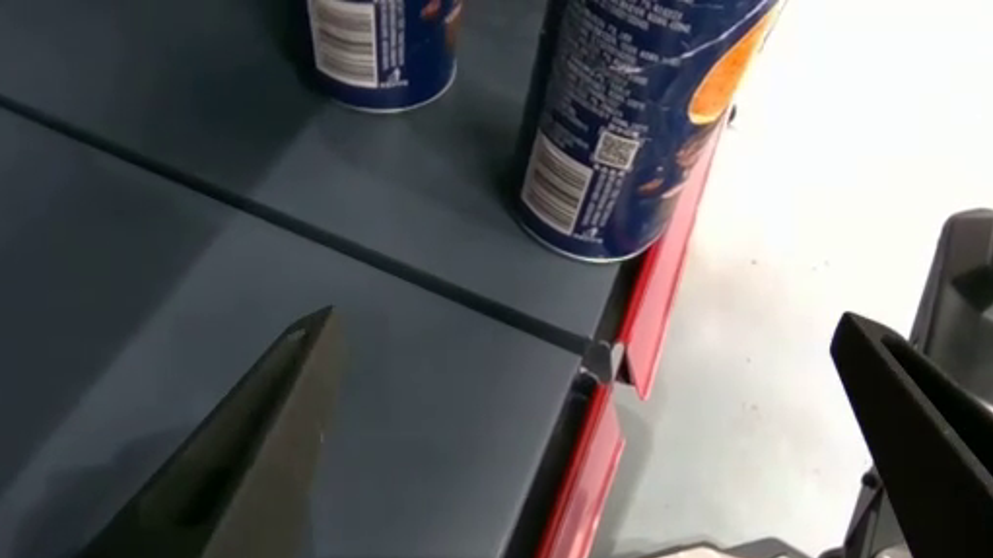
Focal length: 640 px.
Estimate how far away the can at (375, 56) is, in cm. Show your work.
Real span ~ 5.5 cm
Edge pixels: (313, 56), (453, 56)
Span in pixels = 453 - 313 = 140 px
Distance from the camera = focal length * real span / span in pixels = 640 * 5.5 / 140 = 25.1 cm
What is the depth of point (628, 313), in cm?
24.8
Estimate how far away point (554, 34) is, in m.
0.19
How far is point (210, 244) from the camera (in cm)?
22.2
